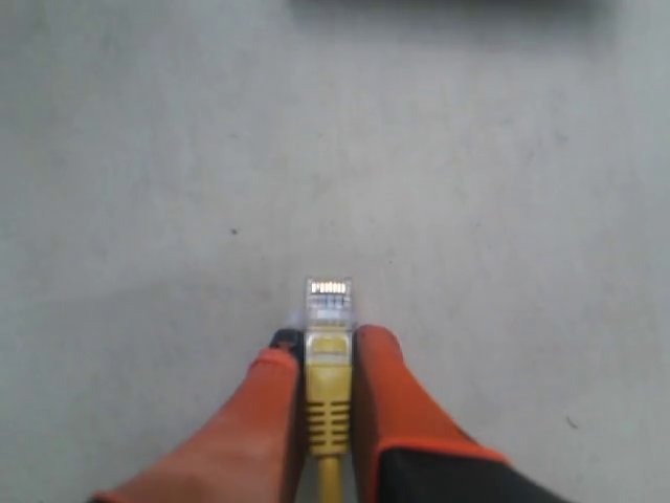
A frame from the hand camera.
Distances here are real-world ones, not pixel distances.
Prompt: Please estimate how far the spot at pixel column 470, row 124 lies from the spot at pixel column 269, row 373. Say it as you would aloud.
Response: eighty-six millimetres

Prompt: Please estimate how far the spot at pixel column 596, row 172 lies from the spot at pixel column 341, row 59. Say it as you would aloud.
Response: seventy-seven millimetres

Prompt: Please estimate how far the spot at pixel column 570, row 51 lies from the spot at pixel column 469, row 269. Say it as you would aloud.
Response: sixty-four millimetres

Prompt: Has the spot at pixel column 409, row 381 got more than 70 millimetres of space between it and the camera?
Response: yep

